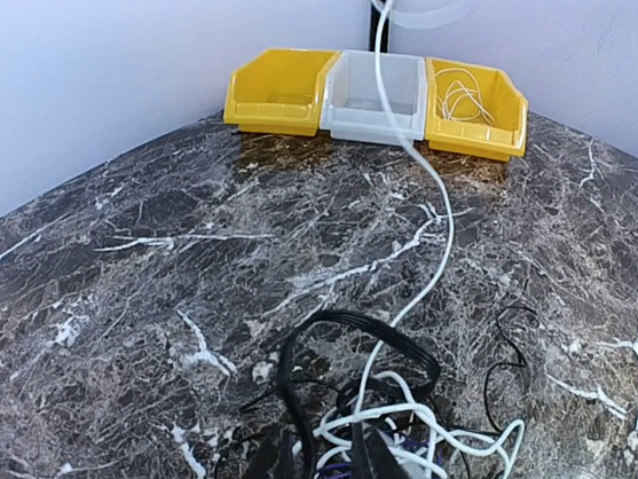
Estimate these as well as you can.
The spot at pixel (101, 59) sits 41 cm from the camera.
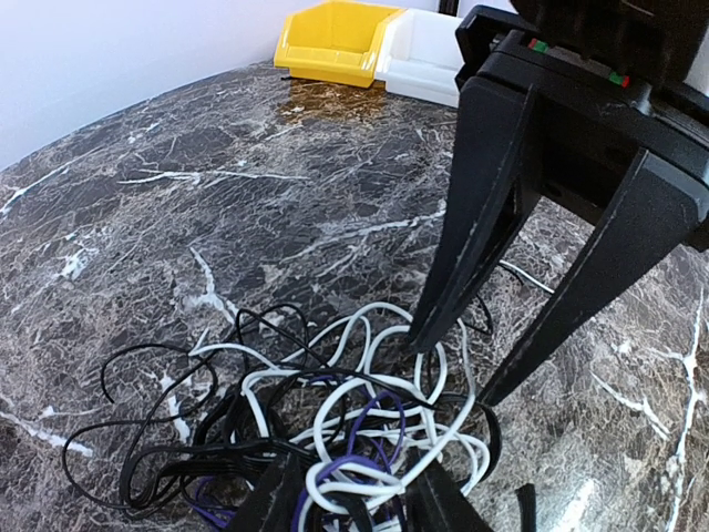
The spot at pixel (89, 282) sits 22 cm from the camera.
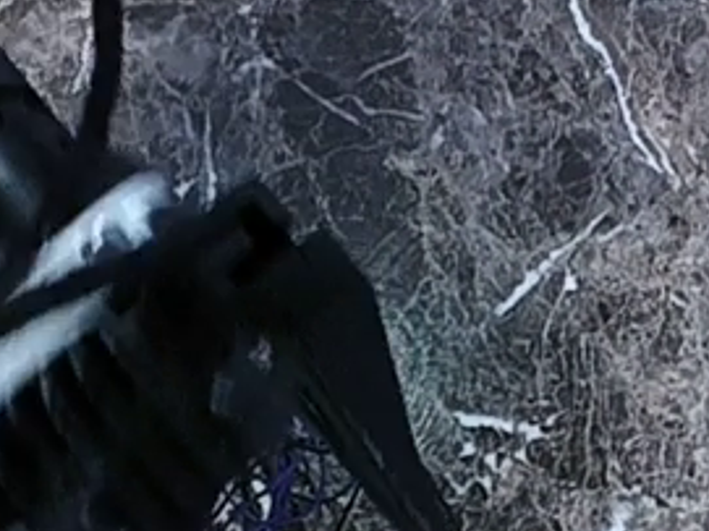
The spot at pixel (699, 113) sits 48 cm from the camera.
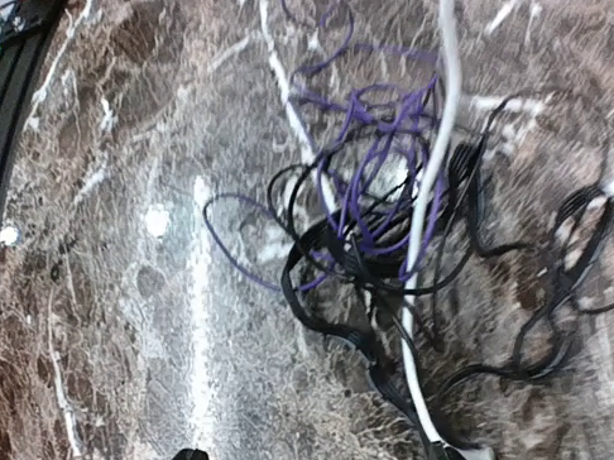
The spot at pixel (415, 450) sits 16 cm from the camera.
